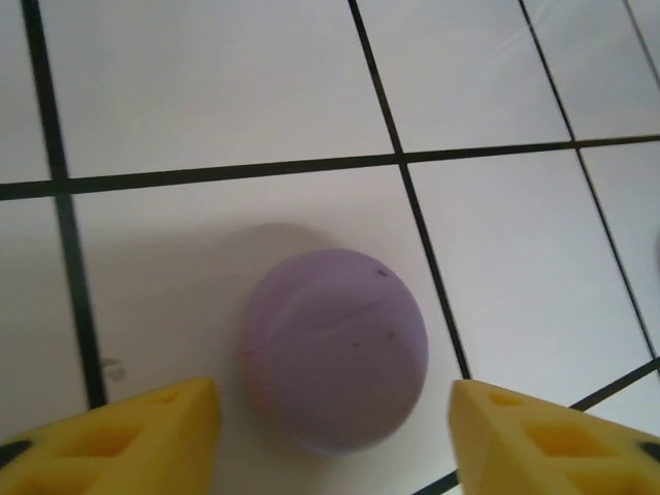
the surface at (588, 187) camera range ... 180 millimetres
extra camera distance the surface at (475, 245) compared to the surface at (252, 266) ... 35 millimetres
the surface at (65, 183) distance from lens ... 96 millimetres
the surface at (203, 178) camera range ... 110 millimetres
